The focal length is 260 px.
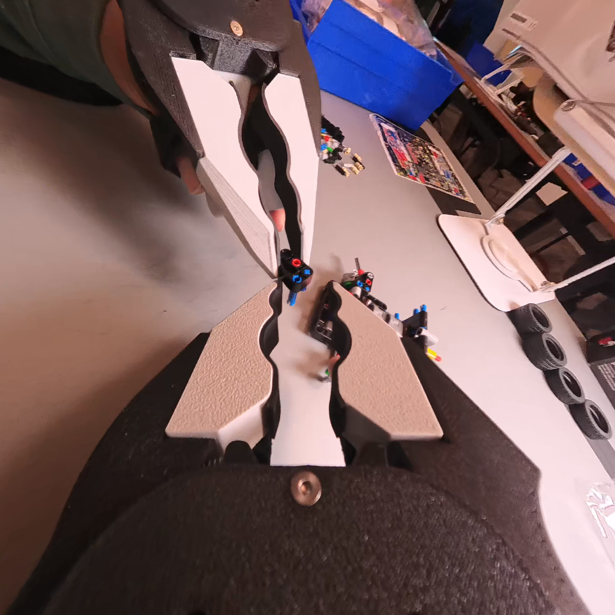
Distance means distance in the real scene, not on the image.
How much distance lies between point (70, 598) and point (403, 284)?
0.289m

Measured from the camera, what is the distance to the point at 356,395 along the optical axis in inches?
2.84

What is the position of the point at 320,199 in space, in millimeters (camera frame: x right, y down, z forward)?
(14, -121, 290)

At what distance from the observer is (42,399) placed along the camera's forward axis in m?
0.122

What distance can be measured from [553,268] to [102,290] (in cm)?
269.4

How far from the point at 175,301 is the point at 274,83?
13.6 cm

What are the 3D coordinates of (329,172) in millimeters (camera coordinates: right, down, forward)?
(27, -169, 323)

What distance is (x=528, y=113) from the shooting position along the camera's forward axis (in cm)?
163.5

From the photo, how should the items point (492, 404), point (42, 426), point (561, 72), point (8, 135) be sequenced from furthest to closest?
point (561, 72) > point (492, 404) > point (8, 135) > point (42, 426)

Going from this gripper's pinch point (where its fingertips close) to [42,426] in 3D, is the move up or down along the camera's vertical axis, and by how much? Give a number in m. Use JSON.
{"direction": "down", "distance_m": 0.069}

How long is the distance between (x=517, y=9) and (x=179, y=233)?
50.6cm

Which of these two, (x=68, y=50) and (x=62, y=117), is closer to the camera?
(x=68, y=50)

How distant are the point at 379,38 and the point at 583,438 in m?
0.583

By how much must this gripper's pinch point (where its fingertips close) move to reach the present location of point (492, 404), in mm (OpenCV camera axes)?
(182, 109, 101)

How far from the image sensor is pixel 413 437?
0.205 feet

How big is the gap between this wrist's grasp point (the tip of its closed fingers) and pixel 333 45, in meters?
0.433

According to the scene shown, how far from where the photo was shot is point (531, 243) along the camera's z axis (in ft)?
5.805

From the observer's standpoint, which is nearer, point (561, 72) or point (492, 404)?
point (492, 404)

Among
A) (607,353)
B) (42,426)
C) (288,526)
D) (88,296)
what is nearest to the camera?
(288,526)

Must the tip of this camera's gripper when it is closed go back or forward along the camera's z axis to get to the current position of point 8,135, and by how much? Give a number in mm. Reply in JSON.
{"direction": "forward", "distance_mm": 21}

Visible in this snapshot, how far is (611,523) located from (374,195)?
0.412 m

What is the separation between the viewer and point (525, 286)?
40.0 centimetres

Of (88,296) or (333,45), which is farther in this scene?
(333,45)

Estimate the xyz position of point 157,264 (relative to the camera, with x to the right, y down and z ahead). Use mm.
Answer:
(-102, -29, 176)

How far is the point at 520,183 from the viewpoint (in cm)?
225.3

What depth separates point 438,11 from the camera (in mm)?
3303

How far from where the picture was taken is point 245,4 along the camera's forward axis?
4.78 inches
